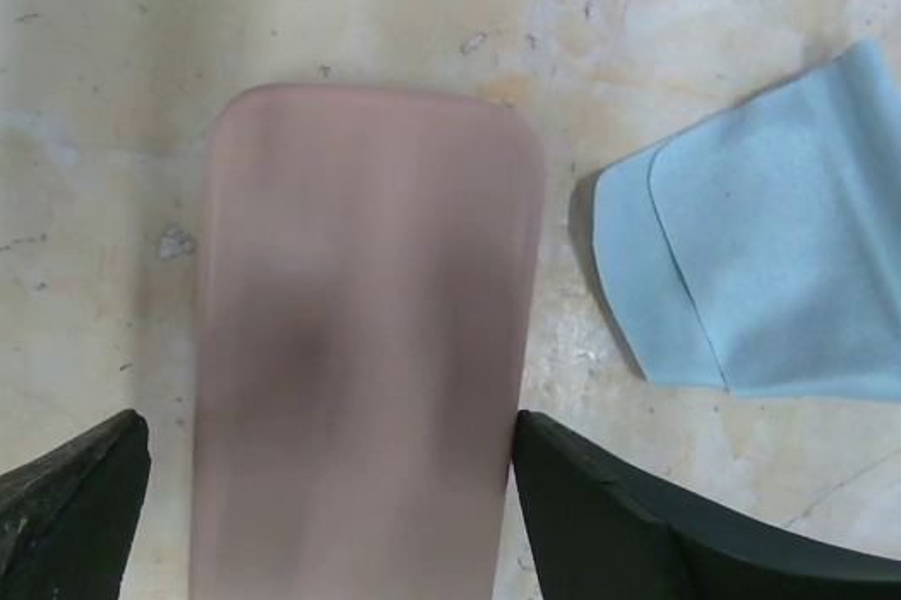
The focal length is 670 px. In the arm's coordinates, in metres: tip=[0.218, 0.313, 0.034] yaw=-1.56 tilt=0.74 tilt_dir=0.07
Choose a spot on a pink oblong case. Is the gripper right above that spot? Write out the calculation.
Pink oblong case: at (353, 431)
Spot straight below the gripper: (336, 424)
Gap right in the picture ≈ 0.004 m
Gap up in the picture ≈ -0.001 m
Picture right, in the arm's axes = (cos(yaw), sin(yaw)) = (cos(-1.56), sin(-1.56)) = (0.011, -1.000)
Picture up, in the arm's axes = (-sin(yaw), cos(yaw)) = (1.000, 0.011)
Move = gap right × picture right + gap up × picture up = 0.004 × (0.011, -1.000) + (-0.001) × (1.000, 0.011) = (-0.001, -0.004) m
Target = tip + move = (0.218, 0.313) + (-0.001, -0.004) = (0.217, 0.309) m
Length of the move = √((-0.001)² + (-0.004)²) = 0.004 m
Lined up (within 0.02 m)? 0.004 < 0.02, so yes
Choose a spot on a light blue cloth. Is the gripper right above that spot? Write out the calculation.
Light blue cloth: at (764, 259)
Spot straight below the gripper: (336, 424)
Gap right in the picture ≈ 0.099 m
Gap up in the picture ≈ 0.037 m
Picture right, in the arm's axes = (cos(yaw), sin(yaw)) = (cos(-1.56), sin(-1.56)) = (0.011, -1.000)
Picture up, in the arm's axes = (-sin(yaw), cos(yaw)) = (1.000, 0.011)
Move = gap right × picture right + gap up × picture up = 0.099 × (0.011, -1.000) + 0.037 × (1.000, 0.011) = (0.038, -0.099) m
Target = tip + move = (0.218, 0.313) + (0.038, -0.099) = (0.256, 0.214) m
Length of the move = √(0.038² + (-0.099)²) = 0.106 m
Lined up (within 0.02 m)? 0.106 ≥ 0.02, so no
